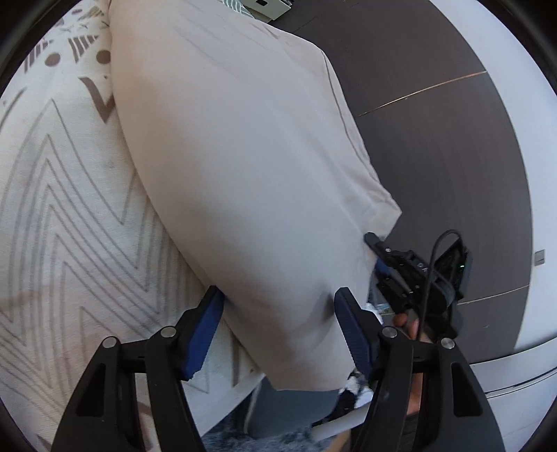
- measured distance the surface at <425, 154> to the surface at <406, 83>: 36.8 centimetres.
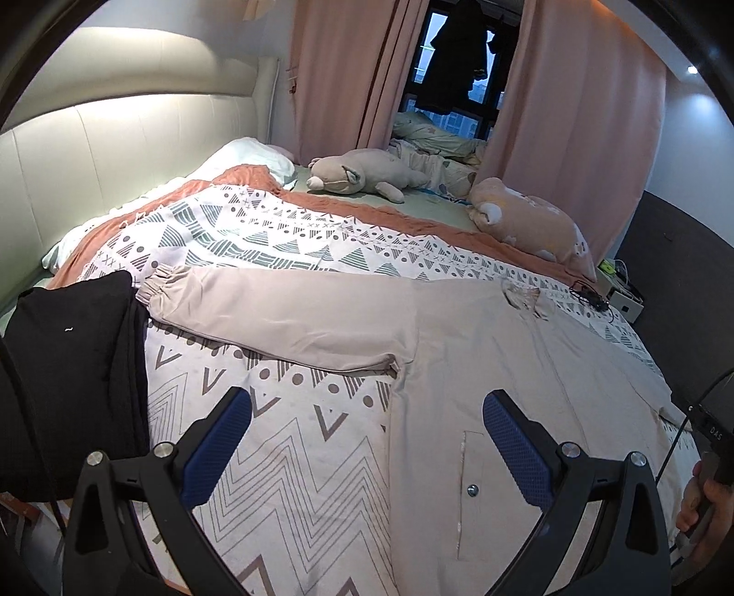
- measured distance the surface at <227, 267> to the surface at <580, 144>: 193.3 centimetres.
